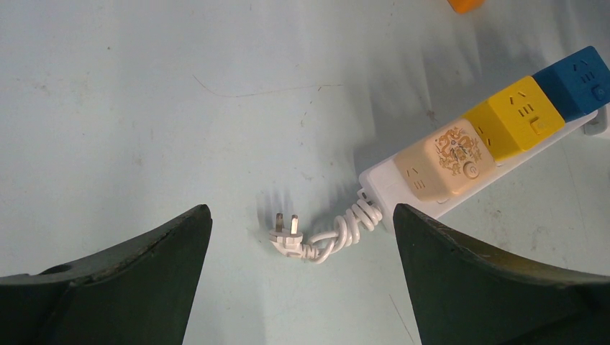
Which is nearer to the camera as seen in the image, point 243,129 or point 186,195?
point 186,195

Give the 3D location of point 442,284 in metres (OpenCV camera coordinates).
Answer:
(0.043, 0.035, 0.097)

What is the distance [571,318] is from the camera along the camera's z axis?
0.05 meters

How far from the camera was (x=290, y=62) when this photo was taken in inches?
13.94

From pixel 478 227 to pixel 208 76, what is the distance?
13.67 inches

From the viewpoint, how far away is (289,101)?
345 mm

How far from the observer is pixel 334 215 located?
32.9 centimetres

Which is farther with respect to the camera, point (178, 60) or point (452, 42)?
point (452, 42)

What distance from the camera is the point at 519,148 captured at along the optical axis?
0.902ft

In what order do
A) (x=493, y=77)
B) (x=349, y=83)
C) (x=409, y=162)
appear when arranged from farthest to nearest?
(x=493, y=77), (x=349, y=83), (x=409, y=162)

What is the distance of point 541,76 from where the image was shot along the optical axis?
0.31m

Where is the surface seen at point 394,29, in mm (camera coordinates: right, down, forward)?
(108, -179, 383)

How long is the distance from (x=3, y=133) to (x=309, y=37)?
32.7cm

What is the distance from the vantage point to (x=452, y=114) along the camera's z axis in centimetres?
37.2

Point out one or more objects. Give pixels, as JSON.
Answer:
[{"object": "coiled cord", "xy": [338, 233]}]

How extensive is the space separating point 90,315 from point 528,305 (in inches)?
3.53

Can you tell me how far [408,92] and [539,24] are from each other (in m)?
0.23

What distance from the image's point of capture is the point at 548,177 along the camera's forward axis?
37.8 cm
